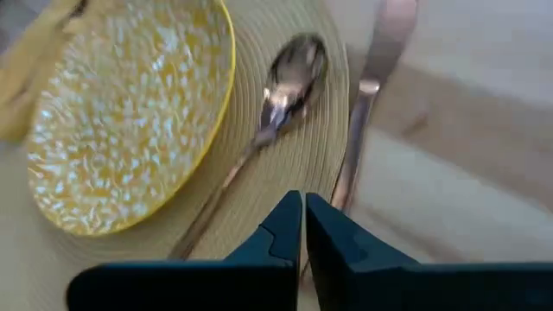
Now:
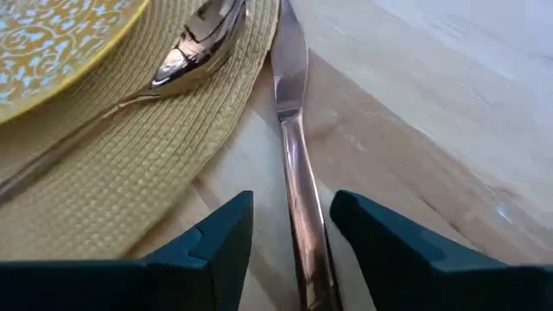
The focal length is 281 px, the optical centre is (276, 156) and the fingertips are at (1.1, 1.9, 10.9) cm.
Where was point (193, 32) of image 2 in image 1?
[284, 78]
